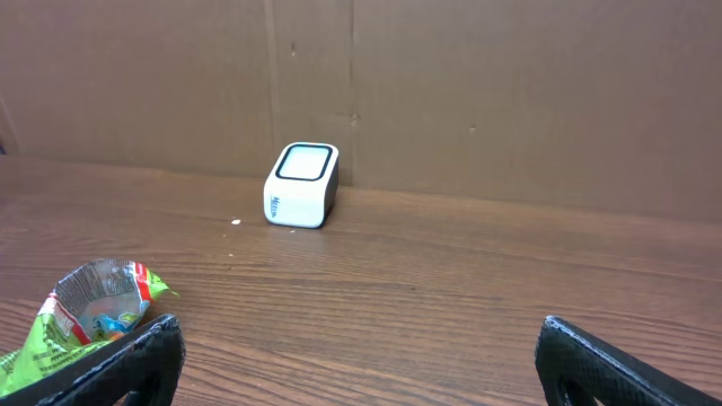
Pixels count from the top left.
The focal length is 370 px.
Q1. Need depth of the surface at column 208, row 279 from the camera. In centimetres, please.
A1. 41.5 cm

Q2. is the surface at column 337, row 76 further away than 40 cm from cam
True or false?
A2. true

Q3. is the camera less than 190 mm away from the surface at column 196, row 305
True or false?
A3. false

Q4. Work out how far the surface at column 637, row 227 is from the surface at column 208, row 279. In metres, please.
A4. 0.592 m

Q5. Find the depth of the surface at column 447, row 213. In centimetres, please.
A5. 56.3 cm

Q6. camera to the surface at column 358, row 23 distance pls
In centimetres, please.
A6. 55.2 cm

